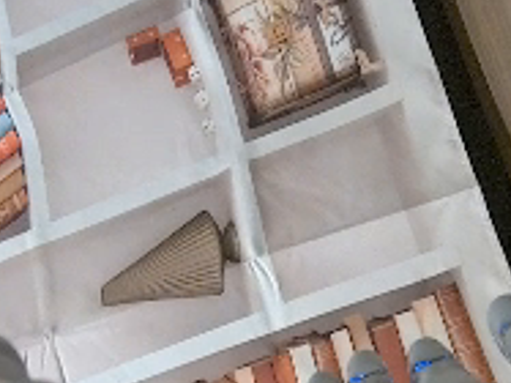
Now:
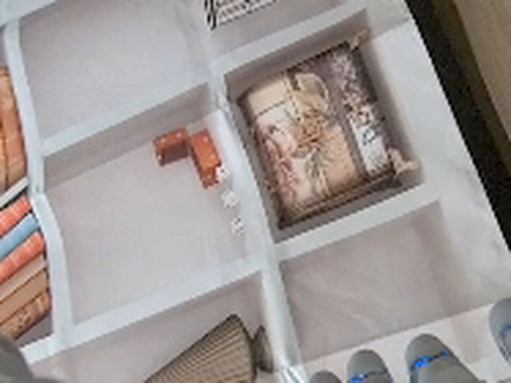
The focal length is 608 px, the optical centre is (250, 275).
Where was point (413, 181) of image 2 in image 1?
[378, 82]
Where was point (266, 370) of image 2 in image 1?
[234, 261]
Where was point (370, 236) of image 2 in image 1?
[335, 134]
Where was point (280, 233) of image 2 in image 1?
[250, 132]
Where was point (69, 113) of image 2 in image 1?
[41, 11]
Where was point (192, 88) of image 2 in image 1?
out of view
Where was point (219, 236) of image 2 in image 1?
[191, 135]
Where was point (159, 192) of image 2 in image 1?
[132, 91]
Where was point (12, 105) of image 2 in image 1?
out of view
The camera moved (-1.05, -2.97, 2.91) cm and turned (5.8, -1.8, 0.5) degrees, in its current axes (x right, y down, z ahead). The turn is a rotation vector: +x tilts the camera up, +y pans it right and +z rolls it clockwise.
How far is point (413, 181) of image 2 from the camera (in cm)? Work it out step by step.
Match in image 1: (378, 82)
Lens distortion: small, but non-square pixels can throw off triangulation
Estimated depth ≈ 51.6 cm
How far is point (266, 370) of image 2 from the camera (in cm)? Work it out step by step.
Match in image 1: (234, 261)
Lens distortion: small, but non-square pixels can throw off triangulation
Estimated depth ≈ 49.8 cm
